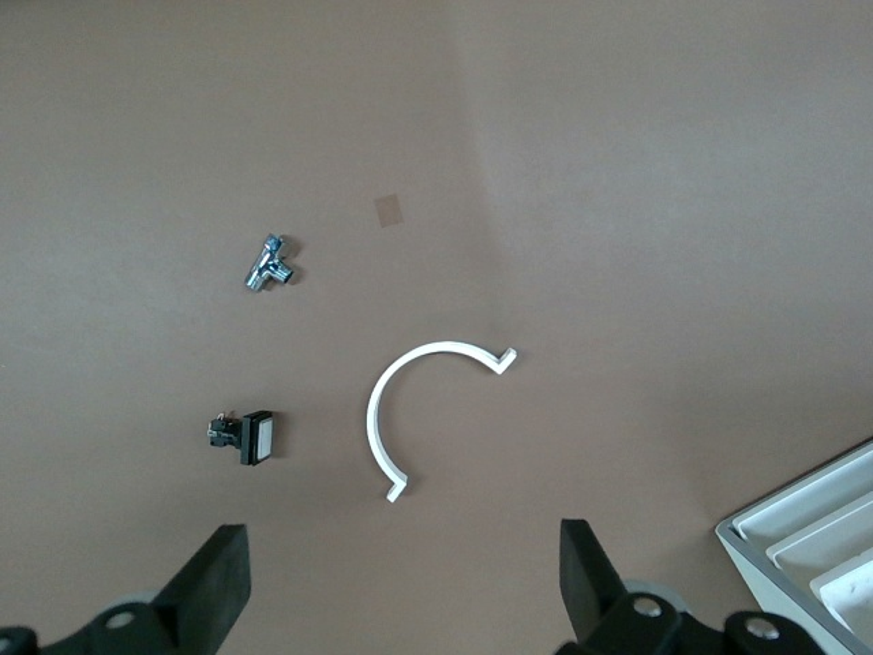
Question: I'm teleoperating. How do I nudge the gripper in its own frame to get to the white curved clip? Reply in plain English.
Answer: 1.3 cm to the right, 1.6 cm up and 37.2 cm forward to get there.

